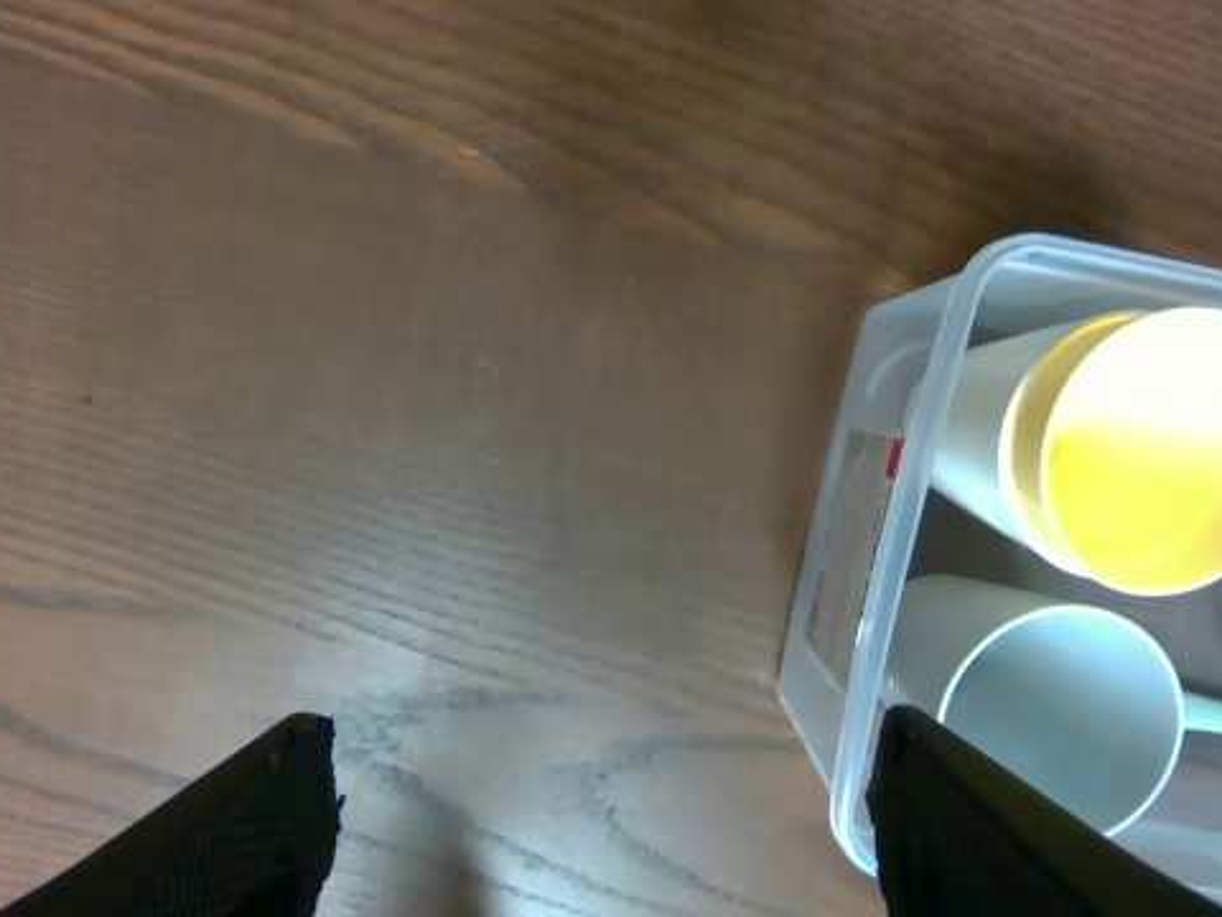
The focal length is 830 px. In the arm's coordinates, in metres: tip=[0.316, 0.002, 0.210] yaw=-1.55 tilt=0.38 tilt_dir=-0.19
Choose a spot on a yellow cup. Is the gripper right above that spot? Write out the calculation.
Yellow cup: pixel (1154, 447)
Where the gripper would land: (534, 499)
Offset right in the picture ≈ 0.173 m
Offset up in the picture ≈ 0.027 m
Picture right, in the arm's axes = (cos(yaw), sin(yaw)) = (cos(-1.55), sin(-1.55)) = (0.021, -1.000)
Picture up, in the arm's axes = (-sin(yaw), cos(yaw)) = (1.000, 0.021)
Move = offset right × picture right + offset up × picture up = 0.173 × (0.021, -1.000) + 0.027 × (1.000, 0.021) = (0.031, -0.172) m
New position = tip + move = (0.316, 0.002) + (0.031, -0.172) = (0.347, -0.170) m
Distance to move = √(0.031² + (-0.172)²) = 0.175 m
Lined up (within 0.02 m)? 0.175 ≥ 0.02, so no
